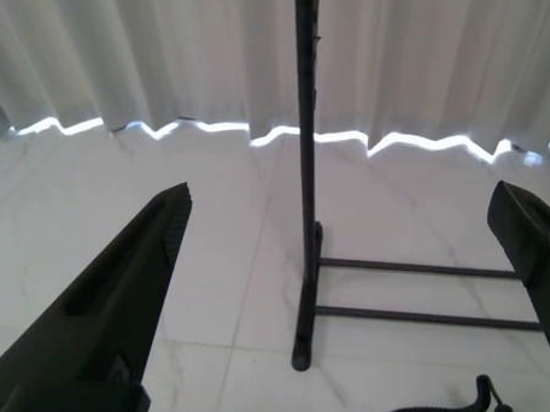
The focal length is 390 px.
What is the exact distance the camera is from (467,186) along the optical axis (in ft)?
3.941

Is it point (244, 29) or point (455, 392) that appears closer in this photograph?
point (455, 392)

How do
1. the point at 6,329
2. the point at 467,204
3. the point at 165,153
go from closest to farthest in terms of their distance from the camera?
the point at 6,329 → the point at 467,204 → the point at 165,153

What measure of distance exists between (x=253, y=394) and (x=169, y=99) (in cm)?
106.4

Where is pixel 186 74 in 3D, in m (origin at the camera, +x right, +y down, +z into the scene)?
(-0.296, -0.455, 1.362)

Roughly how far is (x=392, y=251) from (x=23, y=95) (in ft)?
4.598

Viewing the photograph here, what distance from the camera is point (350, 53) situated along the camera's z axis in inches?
47.68

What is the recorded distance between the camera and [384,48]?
3.807 feet

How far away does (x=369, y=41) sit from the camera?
45.83 inches

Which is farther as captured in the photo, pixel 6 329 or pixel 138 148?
pixel 138 148

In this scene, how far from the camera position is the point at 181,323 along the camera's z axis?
915 millimetres

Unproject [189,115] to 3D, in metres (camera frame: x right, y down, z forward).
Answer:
(-0.307, -0.340, 1.478)

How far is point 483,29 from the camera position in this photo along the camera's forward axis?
1087 millimetres

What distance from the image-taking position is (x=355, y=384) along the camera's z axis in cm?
77.7

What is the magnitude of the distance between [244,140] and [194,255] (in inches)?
21.54

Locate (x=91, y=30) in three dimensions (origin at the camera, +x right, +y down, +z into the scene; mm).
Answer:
(-579, -561, 1283)

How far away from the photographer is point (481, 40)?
1.108m

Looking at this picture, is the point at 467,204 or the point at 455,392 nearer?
the point at 455,392

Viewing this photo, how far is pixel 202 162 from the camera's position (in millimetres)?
1367

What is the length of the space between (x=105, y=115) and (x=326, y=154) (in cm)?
81.5

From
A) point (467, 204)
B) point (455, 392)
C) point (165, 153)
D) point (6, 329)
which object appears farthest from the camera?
point (165, 153)

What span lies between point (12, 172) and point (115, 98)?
41.6 centimetres

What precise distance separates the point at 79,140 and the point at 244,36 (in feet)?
2.461
